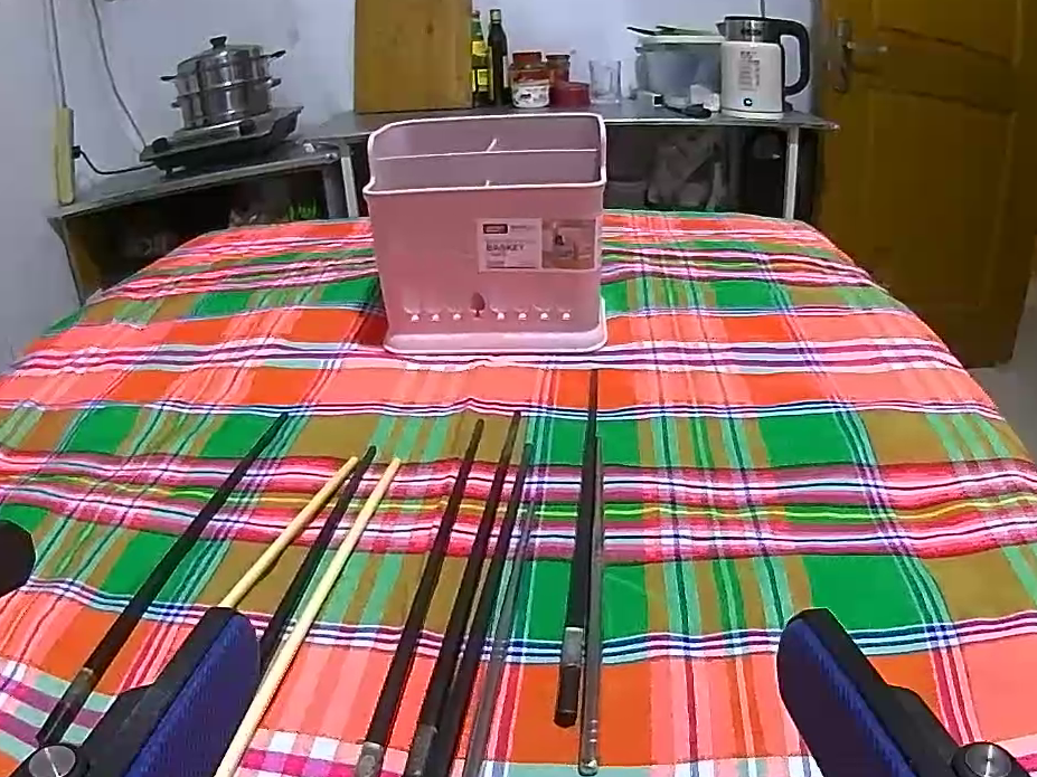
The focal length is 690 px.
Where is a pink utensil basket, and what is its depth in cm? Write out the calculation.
Position in the image: (488, 207)
Opposite edges: (372, 236), (600, 231)
Apparent size = √((600 − 372)² + (236 − 231)²) = 228 px
True size ≈ 14.1 cm
Depth = focal length × true size ÷ apparent size = 690 × 14.1 ÷ 228 = 42.7 cm
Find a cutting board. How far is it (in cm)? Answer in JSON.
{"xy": [413, 6], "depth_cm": 155.6}
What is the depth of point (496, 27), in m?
1.604
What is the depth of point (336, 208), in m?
1.440
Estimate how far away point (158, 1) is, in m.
1.502
